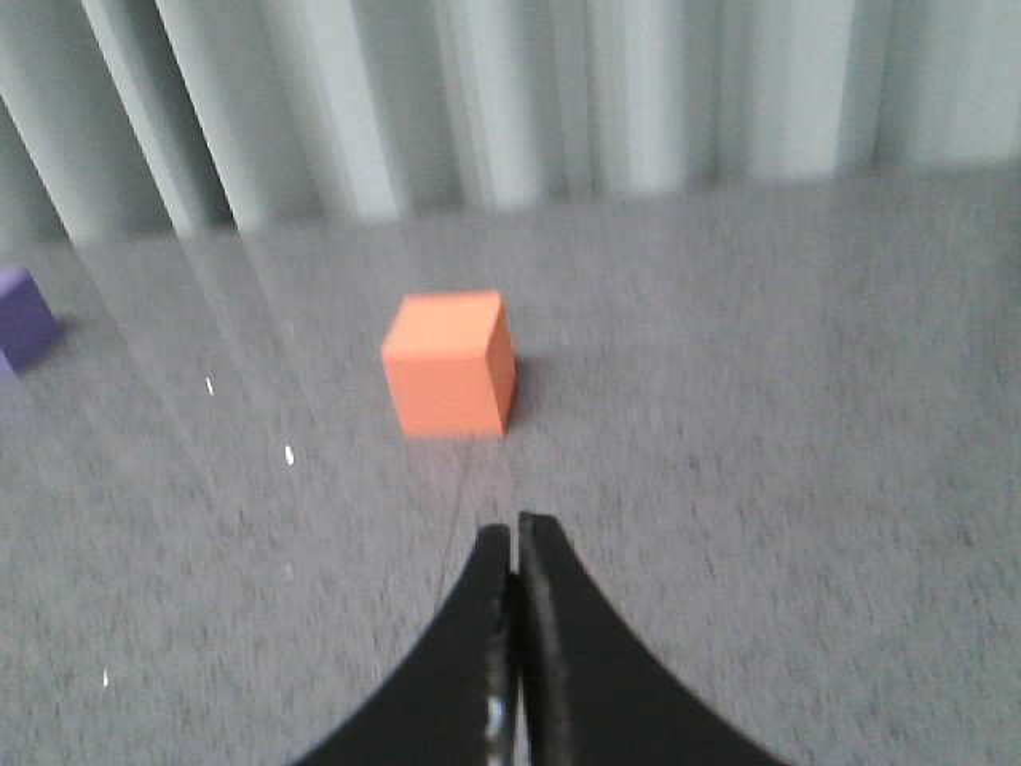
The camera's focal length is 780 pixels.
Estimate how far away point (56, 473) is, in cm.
48.6
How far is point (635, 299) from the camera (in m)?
0.556
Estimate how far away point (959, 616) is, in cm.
32.7
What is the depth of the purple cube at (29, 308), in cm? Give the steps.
Real size ≈ 6.7 cm
Edges: (29, 273), (29, 363)
Size in the image = 363 - 273 = 90 px
Distance from the camera = focal length * real size / size in the image = 780 * 6.7 / 90 = 58.1 cm
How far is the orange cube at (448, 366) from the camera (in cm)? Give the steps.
Real size ≈ 8.5 cm
Edges: (445, 294), (452, 436)
Size in the image = sqrt((452 - 445)^2 + (436 - 294)^2) = 142 px
Distance from the camera = focal length * real size / size in the image = 780 * 8.5 / 142 = 46.7 cm
